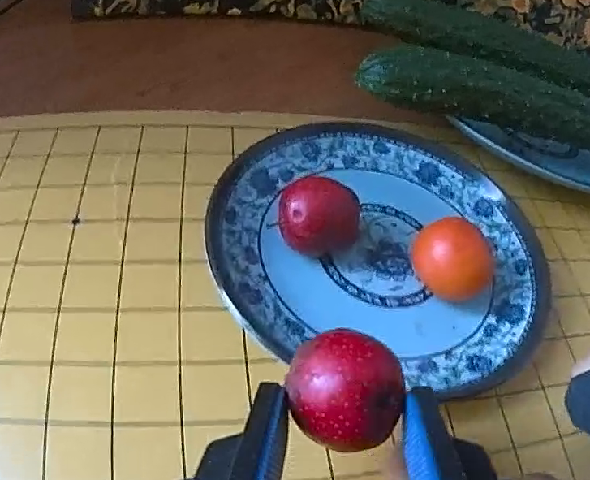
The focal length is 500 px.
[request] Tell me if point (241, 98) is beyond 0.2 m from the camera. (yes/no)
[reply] yes
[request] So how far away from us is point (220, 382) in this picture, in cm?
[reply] 16.5
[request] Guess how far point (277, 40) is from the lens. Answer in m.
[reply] 0.342
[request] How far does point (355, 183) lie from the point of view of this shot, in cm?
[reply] 23.6
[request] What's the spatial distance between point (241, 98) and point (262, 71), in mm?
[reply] 38
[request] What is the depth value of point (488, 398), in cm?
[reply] 17.4
